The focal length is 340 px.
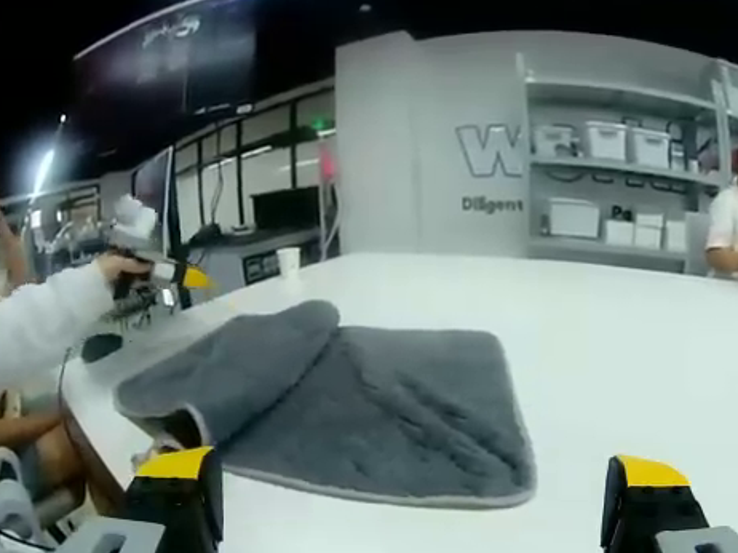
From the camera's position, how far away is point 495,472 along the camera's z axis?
215 millimetres

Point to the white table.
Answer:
(705, 369)

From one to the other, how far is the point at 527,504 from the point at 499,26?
10.798 feet

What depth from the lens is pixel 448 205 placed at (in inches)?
112.20

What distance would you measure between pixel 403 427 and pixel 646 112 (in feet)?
10.12

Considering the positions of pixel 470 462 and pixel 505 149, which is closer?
pixel 470 462

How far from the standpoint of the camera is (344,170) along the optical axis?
3037mm

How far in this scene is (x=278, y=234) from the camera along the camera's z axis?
282.4cm

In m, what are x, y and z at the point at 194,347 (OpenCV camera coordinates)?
(-0.292, 0.110, 0.497)

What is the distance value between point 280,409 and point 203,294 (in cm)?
255.0

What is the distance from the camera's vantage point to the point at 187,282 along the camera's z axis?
46.8cm

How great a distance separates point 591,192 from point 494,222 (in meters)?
0.90

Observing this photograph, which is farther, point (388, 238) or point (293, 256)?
point (388, 238)

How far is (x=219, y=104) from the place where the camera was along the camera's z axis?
0.60 metres

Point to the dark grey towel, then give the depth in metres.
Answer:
[369, 393], 0.351 metres

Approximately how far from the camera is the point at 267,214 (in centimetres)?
397.5

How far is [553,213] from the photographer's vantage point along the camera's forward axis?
2.12 meters

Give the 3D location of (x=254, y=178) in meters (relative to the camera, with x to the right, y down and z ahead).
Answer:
(-1.575, -1.355, 4.318)

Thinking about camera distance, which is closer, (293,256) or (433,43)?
(293,256)
